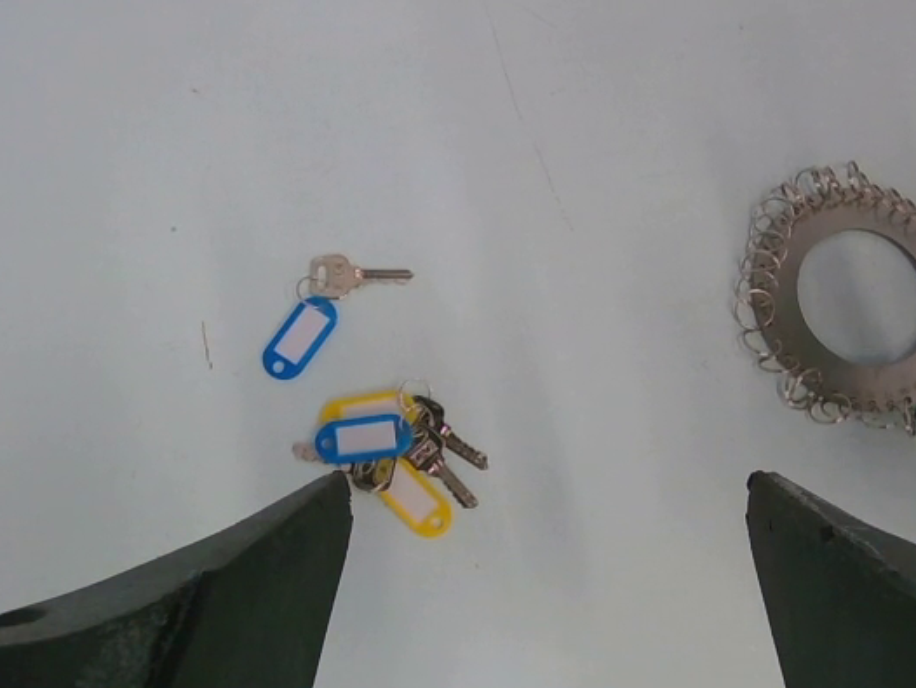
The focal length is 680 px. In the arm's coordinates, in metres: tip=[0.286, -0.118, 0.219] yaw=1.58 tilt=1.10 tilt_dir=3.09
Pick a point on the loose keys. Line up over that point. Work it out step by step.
Loose keys: pixel (385, 465)
Going straight down, the gripper lands at: (500, 534)
Offset right in the image: about -0.059 m
Offset up in the image: about 0.034 m
Image right, in the arm's axes = (cos(yaw), sin(yaw)) = (cos(1.58), sin(1.58)) = (-0.009, 1.000)
Image up, in the arm's axes = (-sin(yaw), cos(yaw)) = (-1.000, -0.009)
Move = offset right * image right + offset up * image up = -0.059 * (-0.009, 1.000) + 0.034 * (-1.000, -0.009) = (-0.033, -0.059) m
Goal = tip + move = (0.286, -0.118) + (-0.033, -0.059) = (0.253, -0.177) m
Length of the move = sqrt((-0.033)^2 + (-0.059)^2) = 0.068 m
Lined up before the move (within 0.02 m)? 0.068 >= 0.02, so no
